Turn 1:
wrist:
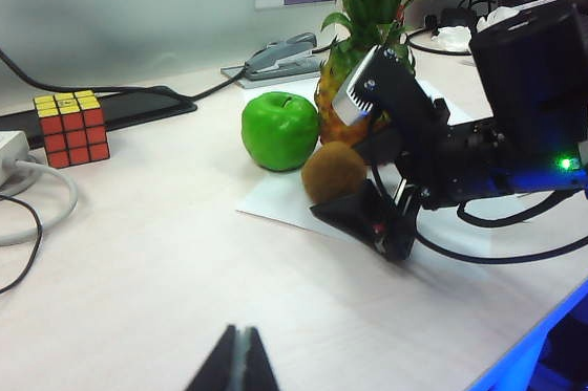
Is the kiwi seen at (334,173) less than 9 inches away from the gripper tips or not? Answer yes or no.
no
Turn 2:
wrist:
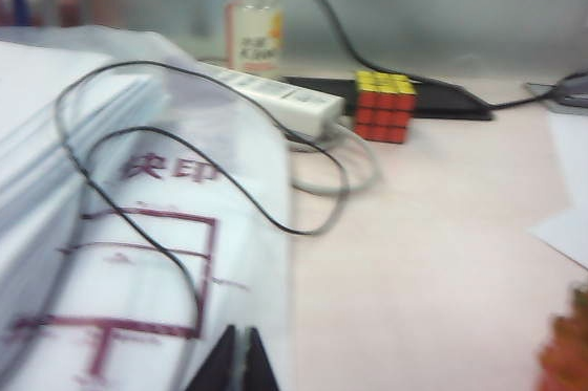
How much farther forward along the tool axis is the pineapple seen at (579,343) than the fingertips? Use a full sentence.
The remaining forward travel before the fingers are even with the pineapple seen at (579,343) is 3.0 inches.
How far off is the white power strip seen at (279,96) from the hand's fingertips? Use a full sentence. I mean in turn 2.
The distance separating the white power strip seen at (279,96) from the fingertips is 15.5 inches.
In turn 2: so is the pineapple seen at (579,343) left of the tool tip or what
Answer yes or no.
no
